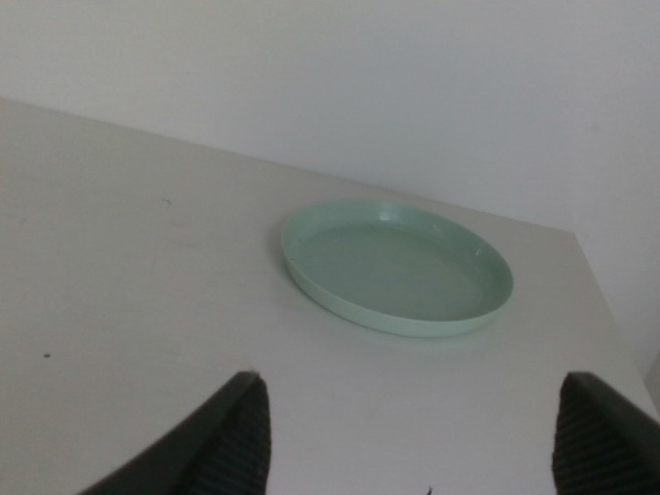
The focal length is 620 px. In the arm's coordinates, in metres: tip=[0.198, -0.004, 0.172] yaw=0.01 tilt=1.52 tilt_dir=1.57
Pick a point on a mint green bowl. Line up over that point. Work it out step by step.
Mint green bowl: at (396, 268)
Where the gripper would land: below the image
Gap right in the image ≈ 0.029 m
Gap up in the image ≈ 0.365 m
Image right, in the arm's axes = (cos(yaw), sin(yaw)) = (cos(0.01), sin(0.01)) = (1.000, 0.010)
Image up, in the arm's axes = (-sin(yaw), cos(yaw)) = (-0.010, 1.000)
Move = gap right × image right + gap up × image up = 0.029 × (1.000, 0.010) + 0.365 × (-0.010, 1.000) = (0.025, 0.365) m
Goal = tip + move = (0.198, -0.004) + (0.025, 0.365) = (0.223, 0.361) m
Length of the move = √(0.025² + 0.365²) = 0.366 m
Lined up already (within 0.02 m)? 0.366 ≥ 0.02, so no
